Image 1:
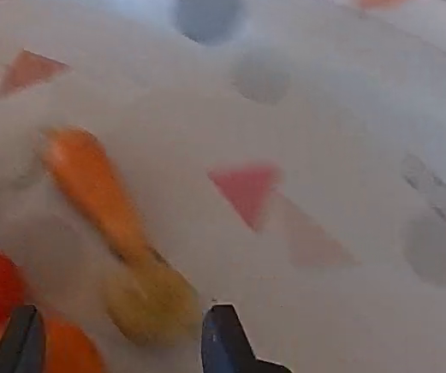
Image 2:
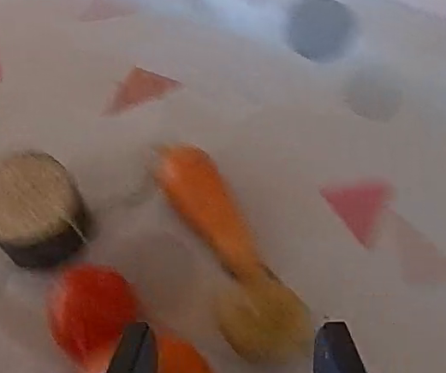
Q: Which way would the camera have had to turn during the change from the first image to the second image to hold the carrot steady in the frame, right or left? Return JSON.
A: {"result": "right"}
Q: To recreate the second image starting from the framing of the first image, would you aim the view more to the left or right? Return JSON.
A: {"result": "left"}
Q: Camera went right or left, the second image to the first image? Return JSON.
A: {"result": "right"}
